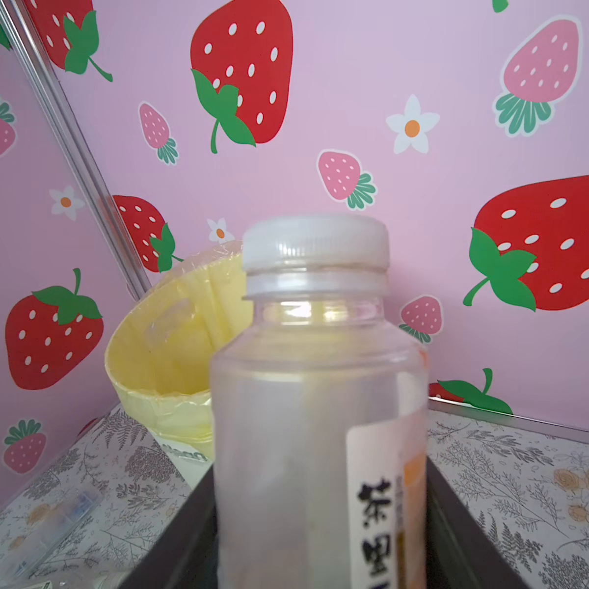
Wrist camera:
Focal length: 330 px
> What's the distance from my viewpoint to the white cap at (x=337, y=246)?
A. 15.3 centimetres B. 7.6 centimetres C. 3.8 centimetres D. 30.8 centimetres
B
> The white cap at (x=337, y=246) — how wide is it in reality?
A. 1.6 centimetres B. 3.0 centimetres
A
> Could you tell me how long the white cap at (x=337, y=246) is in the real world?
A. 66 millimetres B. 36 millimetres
B
